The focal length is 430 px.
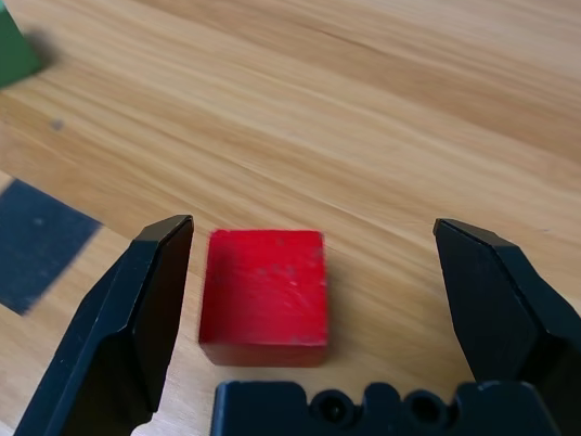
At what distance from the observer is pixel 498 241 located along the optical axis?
0.343 feet

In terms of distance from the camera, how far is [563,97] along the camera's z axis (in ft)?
0.766

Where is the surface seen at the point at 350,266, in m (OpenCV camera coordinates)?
(0.025, 0.020, 0.183)

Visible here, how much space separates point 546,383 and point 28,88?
26.4 centimetres

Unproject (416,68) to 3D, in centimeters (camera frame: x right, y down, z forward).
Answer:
(7.1, -8.5, 24.3)

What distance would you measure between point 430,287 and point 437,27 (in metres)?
0.169

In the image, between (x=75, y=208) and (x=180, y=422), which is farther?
(x=75, y=208)

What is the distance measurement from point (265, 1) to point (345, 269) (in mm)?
187

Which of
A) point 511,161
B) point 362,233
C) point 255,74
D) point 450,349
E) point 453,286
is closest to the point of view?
point 453,286

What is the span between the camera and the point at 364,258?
7.29 inches

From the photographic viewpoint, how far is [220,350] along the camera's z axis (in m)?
0.136

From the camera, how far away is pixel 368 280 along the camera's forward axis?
180 mm

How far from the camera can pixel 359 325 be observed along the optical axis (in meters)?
0.171

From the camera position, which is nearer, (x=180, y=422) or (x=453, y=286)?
(x=453, y=286)

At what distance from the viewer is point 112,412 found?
79mm

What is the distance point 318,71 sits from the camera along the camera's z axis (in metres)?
0.240

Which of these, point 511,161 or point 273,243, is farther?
point 511,161

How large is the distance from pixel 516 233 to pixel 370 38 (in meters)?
0.140

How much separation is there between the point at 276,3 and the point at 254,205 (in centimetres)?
15.0

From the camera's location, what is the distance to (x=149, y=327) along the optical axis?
3.46 inches

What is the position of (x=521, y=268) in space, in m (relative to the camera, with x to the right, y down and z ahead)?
(0.050, 0.011, 0.094)

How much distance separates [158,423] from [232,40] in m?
0.205

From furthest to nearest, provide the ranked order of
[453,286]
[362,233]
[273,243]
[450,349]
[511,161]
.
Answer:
[511,161] > [362,233] > [450,349] > [273,243] > [453,286]
